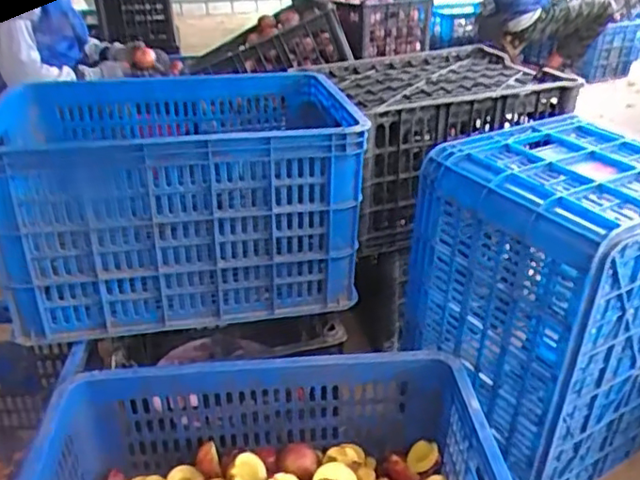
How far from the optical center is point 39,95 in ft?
3.107

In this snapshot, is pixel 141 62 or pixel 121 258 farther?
pixel 141 62

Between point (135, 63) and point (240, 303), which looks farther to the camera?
point (135, 63)

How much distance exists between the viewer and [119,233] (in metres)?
0.782

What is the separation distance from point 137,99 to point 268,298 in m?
0.393

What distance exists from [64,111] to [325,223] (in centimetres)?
45.3

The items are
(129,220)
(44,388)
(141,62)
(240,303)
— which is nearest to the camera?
(129,220)

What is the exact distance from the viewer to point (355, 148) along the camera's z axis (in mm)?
792

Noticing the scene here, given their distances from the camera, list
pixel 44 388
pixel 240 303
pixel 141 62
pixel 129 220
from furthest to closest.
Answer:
1. pixel 141 62
2. pixel 44 388
3. pixel 240 303
4. pixel 129 220

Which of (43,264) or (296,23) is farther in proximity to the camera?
(296,23)

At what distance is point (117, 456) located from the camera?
2.845 ft

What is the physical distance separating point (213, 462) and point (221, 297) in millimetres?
235

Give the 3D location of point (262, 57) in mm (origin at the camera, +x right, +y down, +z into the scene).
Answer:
(-129, -406, 1336)

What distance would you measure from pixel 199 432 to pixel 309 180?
1.306 ft

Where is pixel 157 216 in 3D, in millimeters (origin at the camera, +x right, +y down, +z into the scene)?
(-215, -32, 795)

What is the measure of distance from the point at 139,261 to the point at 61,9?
0.924 metres

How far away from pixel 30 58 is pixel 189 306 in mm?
813

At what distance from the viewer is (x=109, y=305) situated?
857mm

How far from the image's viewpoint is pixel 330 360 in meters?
0.825

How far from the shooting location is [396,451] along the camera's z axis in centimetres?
87.6

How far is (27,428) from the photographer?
3.542ft

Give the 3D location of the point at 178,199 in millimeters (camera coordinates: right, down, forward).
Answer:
(-183, -53, 774)

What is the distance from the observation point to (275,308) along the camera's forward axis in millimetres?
937
